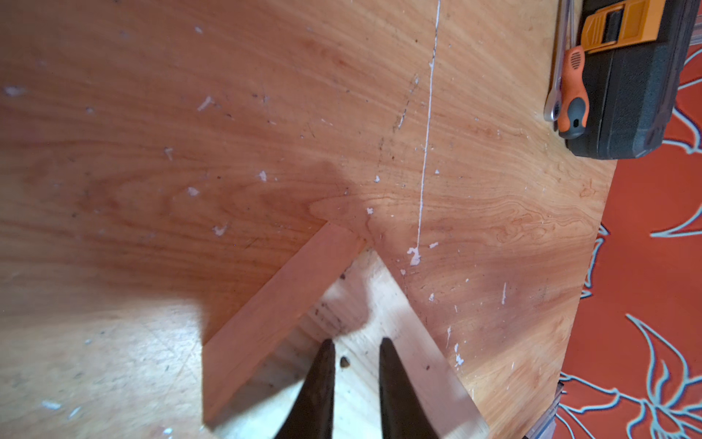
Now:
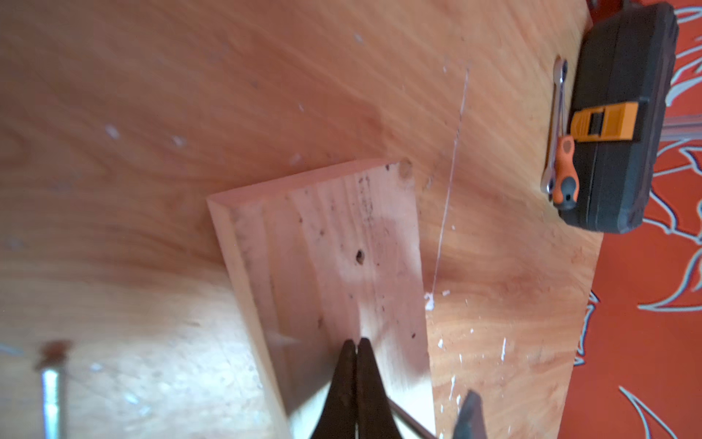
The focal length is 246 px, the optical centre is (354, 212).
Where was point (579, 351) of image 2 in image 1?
[587, 284]
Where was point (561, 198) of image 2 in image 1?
[567, 124]
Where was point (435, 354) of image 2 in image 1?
[426, 308]
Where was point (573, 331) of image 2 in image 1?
[581, 266]
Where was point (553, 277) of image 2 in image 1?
[558, 214]
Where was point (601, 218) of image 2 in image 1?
[614, 143]
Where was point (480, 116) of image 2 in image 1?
[463, 29]
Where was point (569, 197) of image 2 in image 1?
[577, 122]
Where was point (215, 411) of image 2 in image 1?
[167, 400]
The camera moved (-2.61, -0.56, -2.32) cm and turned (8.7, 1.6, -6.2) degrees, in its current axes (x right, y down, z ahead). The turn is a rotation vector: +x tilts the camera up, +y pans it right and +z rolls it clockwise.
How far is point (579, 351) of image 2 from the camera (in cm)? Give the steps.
In image 1: (587, 284)
Lens distortion: small, but non-square pixels can throw off triangulation
Depth ≈ 57.7 cm
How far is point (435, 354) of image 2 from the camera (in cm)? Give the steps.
In image 1: (426, 308)
Lens distortion: small, but non-square pixels can throw off triangulation
Depth ≈ 21.1 cm
